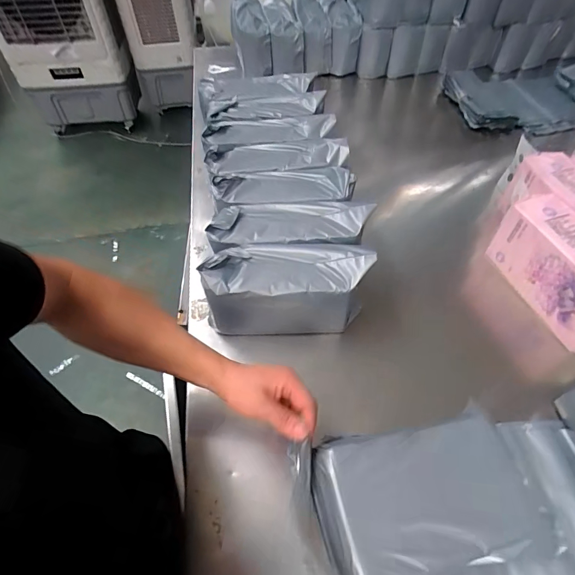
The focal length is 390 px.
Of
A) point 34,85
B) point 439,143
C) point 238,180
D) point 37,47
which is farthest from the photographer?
point 34,85

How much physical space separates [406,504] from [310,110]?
729 mm

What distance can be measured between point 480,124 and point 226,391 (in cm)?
101.9

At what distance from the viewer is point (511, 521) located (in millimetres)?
414

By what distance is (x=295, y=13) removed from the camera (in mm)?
1084

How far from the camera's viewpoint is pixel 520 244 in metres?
0.692

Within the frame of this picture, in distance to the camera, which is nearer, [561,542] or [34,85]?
[561,542]

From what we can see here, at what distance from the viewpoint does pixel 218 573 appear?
46.7 cm

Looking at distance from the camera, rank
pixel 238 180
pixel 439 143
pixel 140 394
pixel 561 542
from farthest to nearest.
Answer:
pixel 140 394, pixel 439 143, pixel 238 180, pixel 561 542

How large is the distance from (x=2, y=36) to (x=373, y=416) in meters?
2.682

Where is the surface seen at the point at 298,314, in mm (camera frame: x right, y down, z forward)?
(16, 41, 592)

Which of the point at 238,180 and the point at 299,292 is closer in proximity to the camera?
the point at 299,292

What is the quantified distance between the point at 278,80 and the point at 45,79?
6.851 feet

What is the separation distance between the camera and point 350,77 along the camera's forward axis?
1195mm

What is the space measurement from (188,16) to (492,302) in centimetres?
212.0

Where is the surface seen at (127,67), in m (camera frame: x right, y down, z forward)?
(-0.908, -1.246, 2.189)

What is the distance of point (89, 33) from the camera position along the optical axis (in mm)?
2036

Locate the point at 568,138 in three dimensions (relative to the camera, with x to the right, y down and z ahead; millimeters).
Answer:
(782, -416, 1075)

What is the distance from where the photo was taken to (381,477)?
0.414 m

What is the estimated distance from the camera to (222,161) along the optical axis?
721 millimetres

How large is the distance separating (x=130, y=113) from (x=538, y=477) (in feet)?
8.341

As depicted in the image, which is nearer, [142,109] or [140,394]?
[140,394]

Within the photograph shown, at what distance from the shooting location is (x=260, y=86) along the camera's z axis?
2.861 ft
